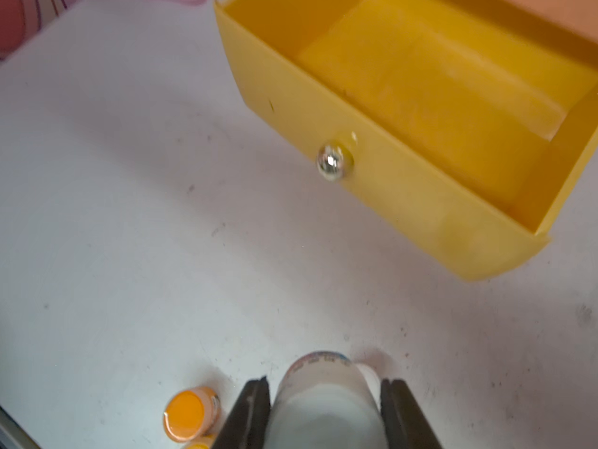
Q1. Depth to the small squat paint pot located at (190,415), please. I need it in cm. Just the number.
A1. 26.1

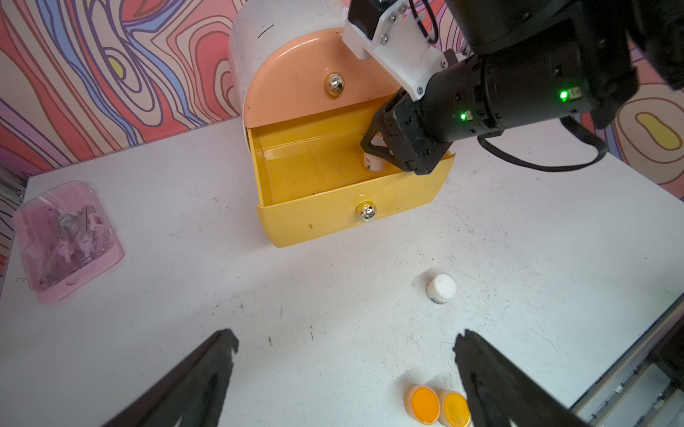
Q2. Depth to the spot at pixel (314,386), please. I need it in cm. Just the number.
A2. 29.6

